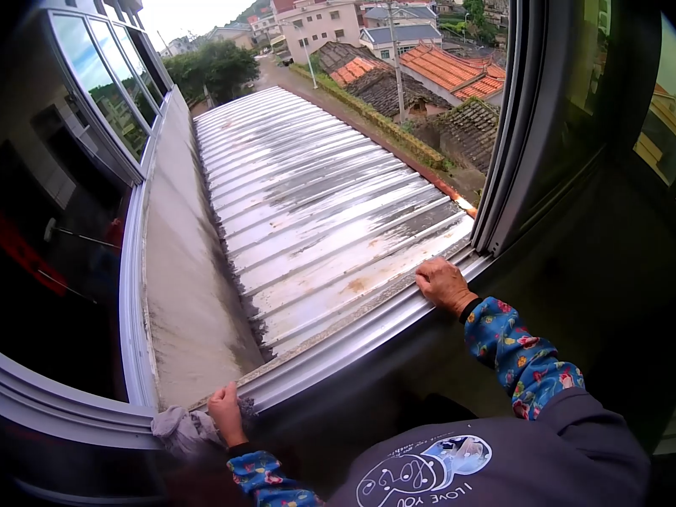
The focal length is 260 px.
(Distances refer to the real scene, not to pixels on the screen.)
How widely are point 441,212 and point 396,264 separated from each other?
693 mm

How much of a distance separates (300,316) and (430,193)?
1.559 m

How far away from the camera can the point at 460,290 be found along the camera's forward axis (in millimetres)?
424

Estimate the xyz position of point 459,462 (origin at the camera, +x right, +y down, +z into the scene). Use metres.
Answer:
(0.117, 0.204, 0.173)

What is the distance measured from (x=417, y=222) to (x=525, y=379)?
1.960 m

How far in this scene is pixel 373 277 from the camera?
6.062 feet

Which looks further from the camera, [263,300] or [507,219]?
[263,300]

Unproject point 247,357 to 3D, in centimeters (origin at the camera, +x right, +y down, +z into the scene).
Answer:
(-47.7, 53.8, 122.9)

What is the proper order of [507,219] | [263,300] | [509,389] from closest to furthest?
[509,389] → [507,219] → [263,300]

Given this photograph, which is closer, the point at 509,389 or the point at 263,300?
the point at 509,389

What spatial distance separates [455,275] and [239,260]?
6.000 ft

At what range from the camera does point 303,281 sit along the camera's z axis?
1.899m

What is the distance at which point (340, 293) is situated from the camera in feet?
5.890

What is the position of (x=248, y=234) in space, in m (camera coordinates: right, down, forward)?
(-0.759, -0.159, 2.131)

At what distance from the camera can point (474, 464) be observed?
0.522 feet

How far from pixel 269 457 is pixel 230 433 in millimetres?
79

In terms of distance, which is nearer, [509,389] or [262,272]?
[509,389]

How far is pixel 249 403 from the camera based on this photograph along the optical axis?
0.412 metres

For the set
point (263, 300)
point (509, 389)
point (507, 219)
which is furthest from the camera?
point (263, 300)

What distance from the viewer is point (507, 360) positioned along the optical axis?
30.2 centimetres

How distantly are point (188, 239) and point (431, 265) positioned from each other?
133.4cm

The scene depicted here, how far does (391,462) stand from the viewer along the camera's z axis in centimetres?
22.5

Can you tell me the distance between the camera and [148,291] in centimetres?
72.5
